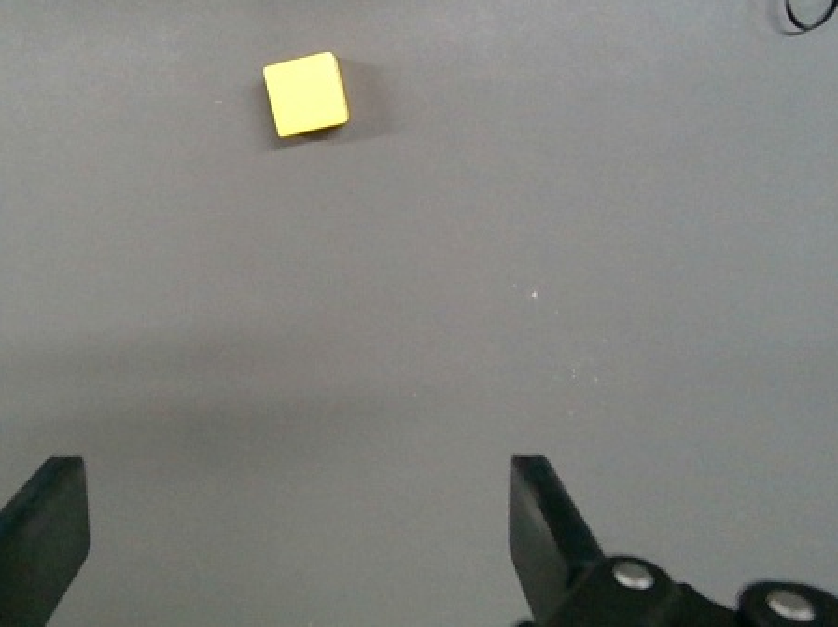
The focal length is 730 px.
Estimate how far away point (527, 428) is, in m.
0.579
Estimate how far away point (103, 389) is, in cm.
59.4
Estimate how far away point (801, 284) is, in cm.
55.1
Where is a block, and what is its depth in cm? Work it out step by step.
Position in the image: (305, 94)
Endpoints: (298, 57), (315, 132)
Apparent span = sqrt((315 - 298)^2 + (132 - 57)^2) = 77 px
True span ≈ 5.3 cm
Distance from the camera = focal length * true span / apparent span = 730 * 5.3 / 77 = 50.2 cm
